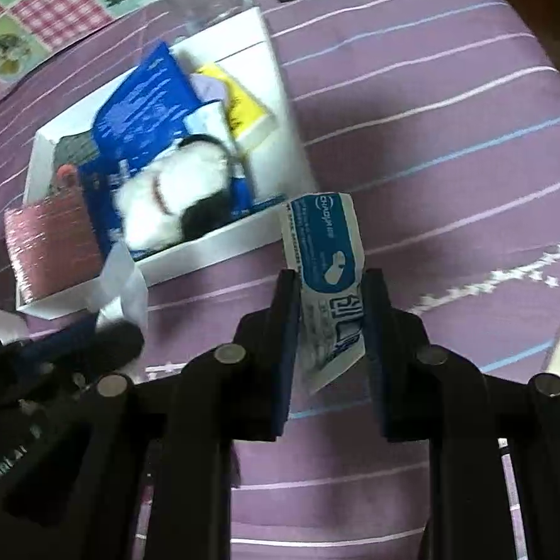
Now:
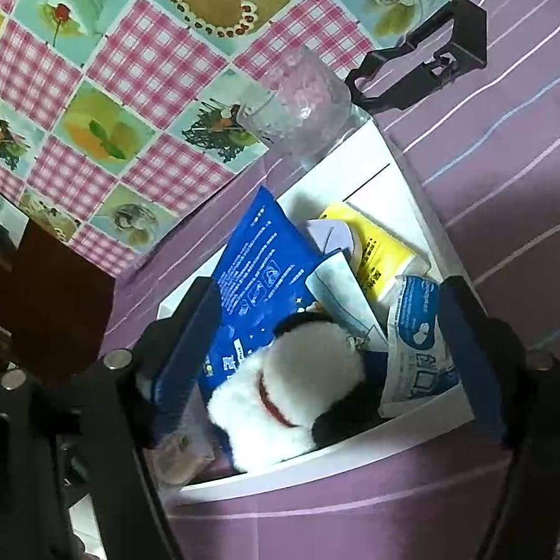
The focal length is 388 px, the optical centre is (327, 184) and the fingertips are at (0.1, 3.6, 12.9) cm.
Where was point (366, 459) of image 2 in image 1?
[218, 256]
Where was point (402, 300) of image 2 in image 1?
[252, 145]
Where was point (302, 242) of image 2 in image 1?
[187, 89]
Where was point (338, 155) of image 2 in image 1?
[221, 27]
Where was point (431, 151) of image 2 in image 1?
[295, 42]
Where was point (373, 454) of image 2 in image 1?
[223, 251]
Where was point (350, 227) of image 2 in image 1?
[224, 85]
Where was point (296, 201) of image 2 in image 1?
[180, 55]
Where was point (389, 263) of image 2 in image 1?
[247, 117]
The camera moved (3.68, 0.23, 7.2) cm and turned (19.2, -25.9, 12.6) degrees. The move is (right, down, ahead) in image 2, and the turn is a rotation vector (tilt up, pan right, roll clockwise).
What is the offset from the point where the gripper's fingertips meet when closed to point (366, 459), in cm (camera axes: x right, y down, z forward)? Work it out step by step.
Match in image 1: (218, 256)
Lens distortion: too large to triangulate
Depth: about 14.3 cm
Right of the camera: about 1.8 cm
Down from the camera: about 12.5 cm
Offset = (right, down, depth) - fingertips = (1.8, 12.5, 14.3) - (0.1, 3.6, 12.9) = (1.7, 8.9, 1.4) cm
If I closed now, would that point be between the fingertips? no
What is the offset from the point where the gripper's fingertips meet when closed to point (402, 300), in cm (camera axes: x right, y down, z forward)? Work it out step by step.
Match in image 1: (252, 145)
Lens distortion: too large to triangulate
Depth: about 17.0 cm
Right of the camera: about 3.5 cm
Down from the camera: about 5.3 cm
Offset = (right, down, depth) - fingertips = (3.5, 5.3, 17.0) - (0.1, 3.6, 12.9) = (3.4, 1.7, 4.1) cm
If I closed now, would that point be between the fingertips? no
